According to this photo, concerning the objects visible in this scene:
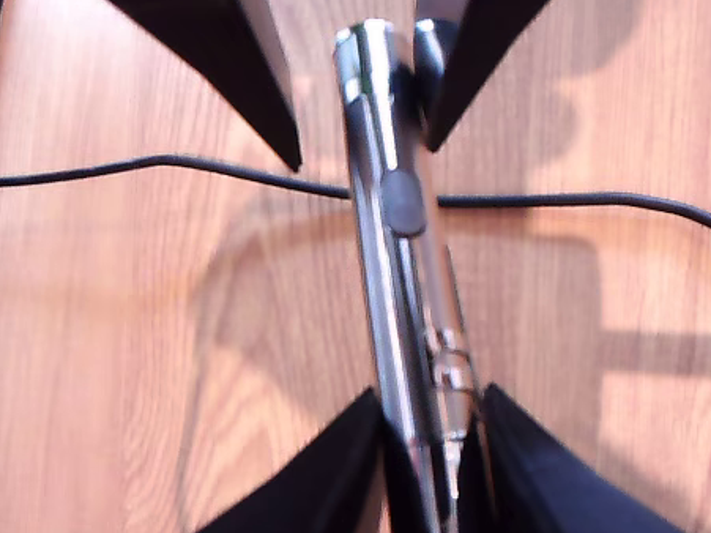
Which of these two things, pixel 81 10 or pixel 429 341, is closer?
pixel 429 341

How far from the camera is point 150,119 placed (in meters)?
0.303

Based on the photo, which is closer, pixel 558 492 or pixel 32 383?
pixel 558 492

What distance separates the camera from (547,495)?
8.9 centimetres

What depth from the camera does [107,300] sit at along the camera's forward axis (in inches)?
12.11

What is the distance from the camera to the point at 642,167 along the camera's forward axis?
0.227 metres

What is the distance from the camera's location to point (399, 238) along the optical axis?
12.8 centimetres

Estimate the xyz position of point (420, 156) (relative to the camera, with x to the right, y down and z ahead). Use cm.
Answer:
(1.3, -2.2, 13.9)

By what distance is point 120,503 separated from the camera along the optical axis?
0.301 meters

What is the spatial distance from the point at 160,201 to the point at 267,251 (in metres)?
0.054

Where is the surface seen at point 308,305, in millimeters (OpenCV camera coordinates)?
(-18, 15, 272)

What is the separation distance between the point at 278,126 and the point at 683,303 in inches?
5.99

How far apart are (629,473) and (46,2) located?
30.6 cm

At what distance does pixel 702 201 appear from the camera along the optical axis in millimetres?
220

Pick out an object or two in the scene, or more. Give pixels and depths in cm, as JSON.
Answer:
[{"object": "shiny silver metal laser pointer", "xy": [404, 292], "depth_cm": 12.3}]

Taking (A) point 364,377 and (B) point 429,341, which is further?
(A) point 364,377

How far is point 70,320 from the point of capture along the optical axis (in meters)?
0.315

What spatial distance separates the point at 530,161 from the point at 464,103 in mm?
113
